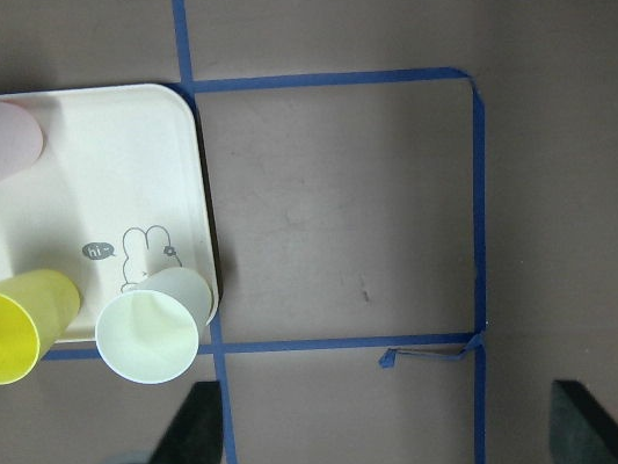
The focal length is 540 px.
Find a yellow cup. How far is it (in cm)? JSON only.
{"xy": [26, 311], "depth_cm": 39.6}
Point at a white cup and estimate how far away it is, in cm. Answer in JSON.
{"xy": [150, 326], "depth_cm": 47.4}
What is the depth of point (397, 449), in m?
0.52
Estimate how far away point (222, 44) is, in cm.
43.8
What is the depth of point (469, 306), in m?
0.48
